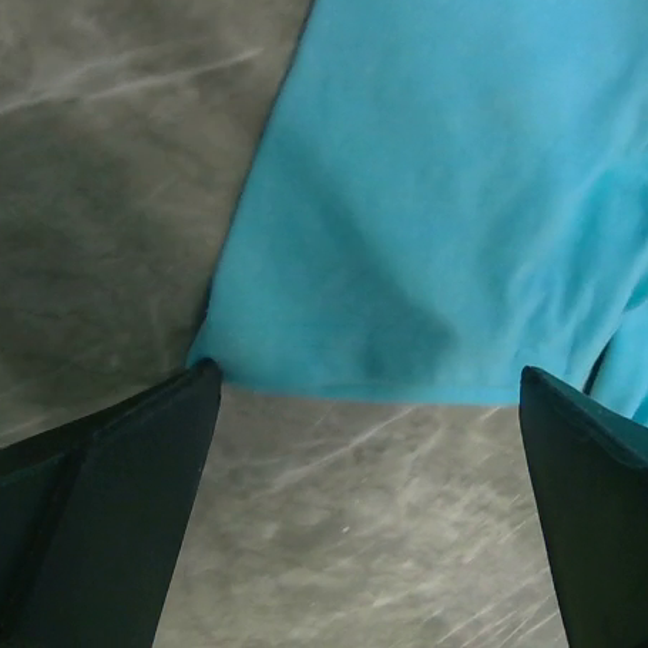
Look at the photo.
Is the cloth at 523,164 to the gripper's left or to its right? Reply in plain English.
Measured against the claw, the cloth at 523,164 lies right.
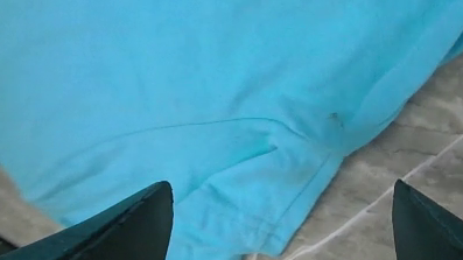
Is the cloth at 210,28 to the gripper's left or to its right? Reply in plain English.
Measured against the claw, the cloth at 210,28 lies left.
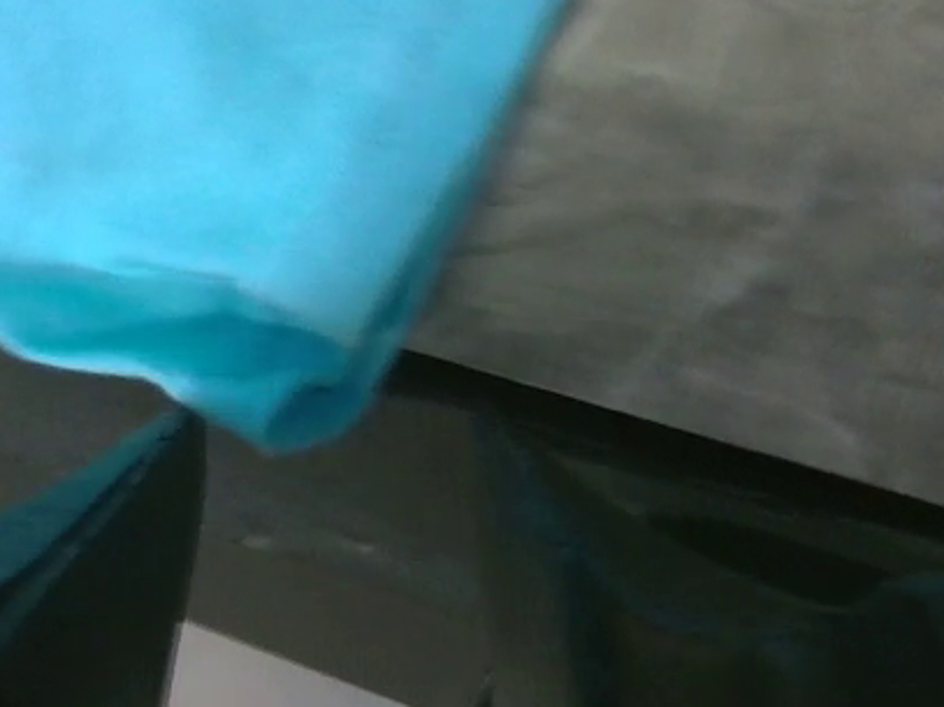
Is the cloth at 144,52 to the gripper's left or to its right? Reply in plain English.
Measured against the claw, the cloth at 144,52 lies left.
